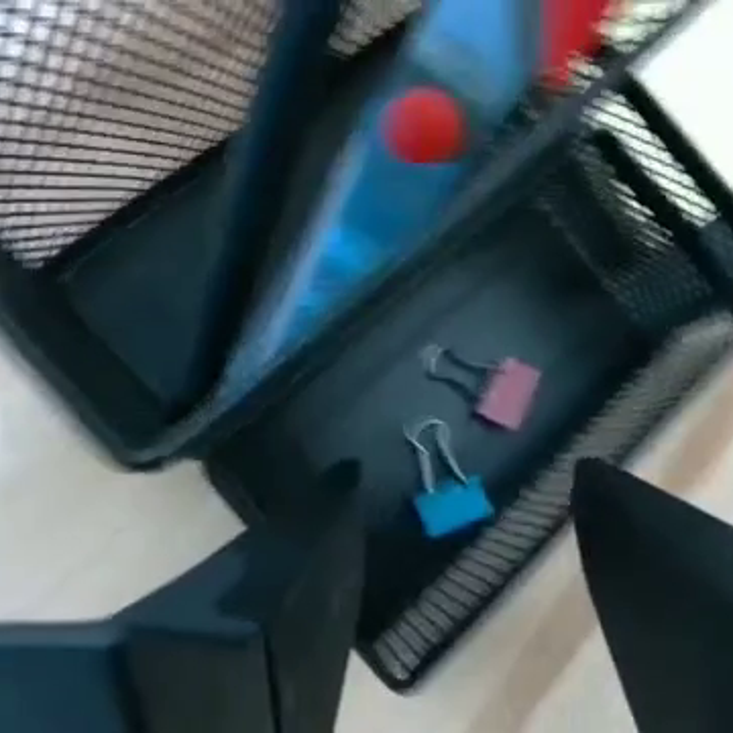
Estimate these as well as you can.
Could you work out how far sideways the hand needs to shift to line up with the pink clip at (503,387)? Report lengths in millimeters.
right 12 millimeters

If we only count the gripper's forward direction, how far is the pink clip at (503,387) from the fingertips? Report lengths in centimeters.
5.1 centimeters

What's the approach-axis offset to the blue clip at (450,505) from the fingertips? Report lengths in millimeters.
35 millimeters

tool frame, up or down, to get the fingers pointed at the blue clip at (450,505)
down

